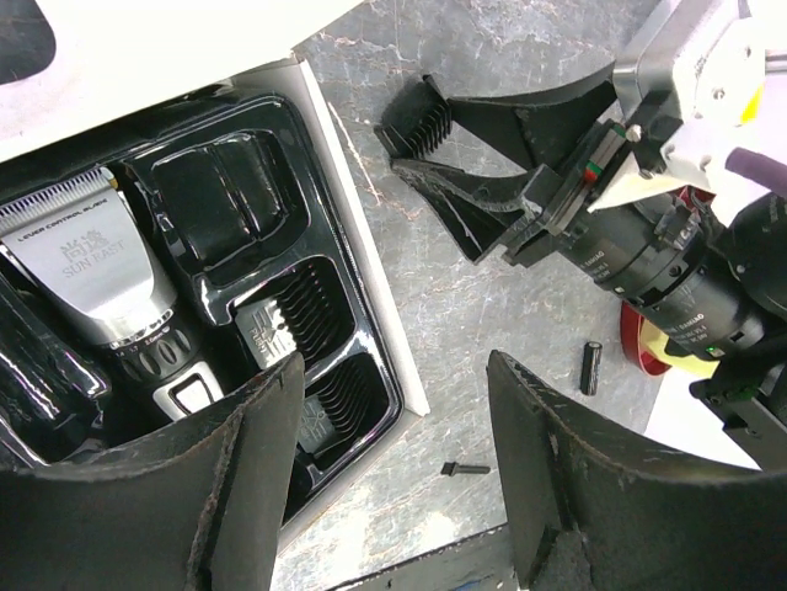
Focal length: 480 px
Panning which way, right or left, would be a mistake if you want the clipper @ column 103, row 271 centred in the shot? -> right
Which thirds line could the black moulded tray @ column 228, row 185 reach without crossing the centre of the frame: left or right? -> left
